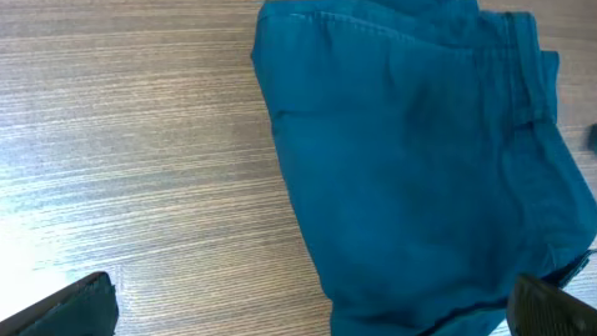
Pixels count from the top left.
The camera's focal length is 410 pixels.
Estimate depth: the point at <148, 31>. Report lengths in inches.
13.4
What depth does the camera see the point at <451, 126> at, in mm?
324
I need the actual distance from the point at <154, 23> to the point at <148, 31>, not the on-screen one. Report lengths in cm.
1.0
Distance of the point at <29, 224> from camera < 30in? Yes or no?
Yes.
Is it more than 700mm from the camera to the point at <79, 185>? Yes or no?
No.
